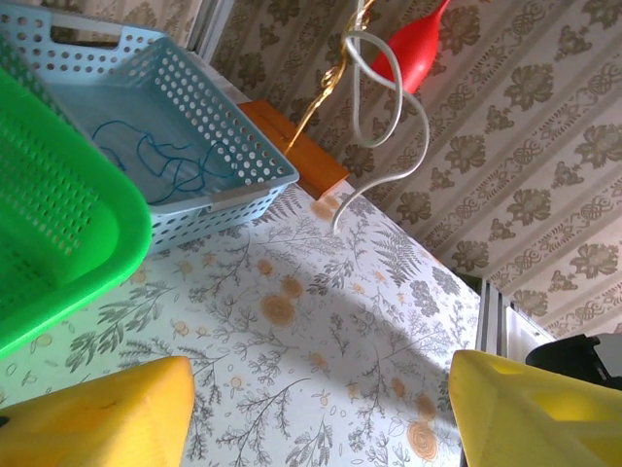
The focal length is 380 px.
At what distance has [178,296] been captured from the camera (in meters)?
0.353

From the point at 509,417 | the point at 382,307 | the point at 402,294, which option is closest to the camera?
the point at 509,417

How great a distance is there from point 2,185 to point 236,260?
21.5 cm

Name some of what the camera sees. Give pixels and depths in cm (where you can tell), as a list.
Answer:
- blue basket [234,127]: 48.3 cm
- blue cable [180,170]

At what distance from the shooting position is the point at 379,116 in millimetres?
687

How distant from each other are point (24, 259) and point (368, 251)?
0.418m

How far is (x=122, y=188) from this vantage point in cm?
27.4

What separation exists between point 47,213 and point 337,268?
32.8 centimetres

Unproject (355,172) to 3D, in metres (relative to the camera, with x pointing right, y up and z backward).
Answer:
(0.081, 0.121, -0.751)

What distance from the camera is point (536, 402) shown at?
7.0cm

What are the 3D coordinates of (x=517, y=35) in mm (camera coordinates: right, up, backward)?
(303, 296, -558)

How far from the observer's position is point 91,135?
423 mm

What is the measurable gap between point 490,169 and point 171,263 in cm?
53.6

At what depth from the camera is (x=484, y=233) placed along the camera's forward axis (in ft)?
2.267

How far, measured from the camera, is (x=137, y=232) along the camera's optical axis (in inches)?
10.13

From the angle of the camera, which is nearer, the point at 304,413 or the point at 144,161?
the point at 304,413

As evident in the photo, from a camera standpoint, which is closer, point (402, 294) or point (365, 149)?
point (402, 294)

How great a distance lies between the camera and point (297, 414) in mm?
336
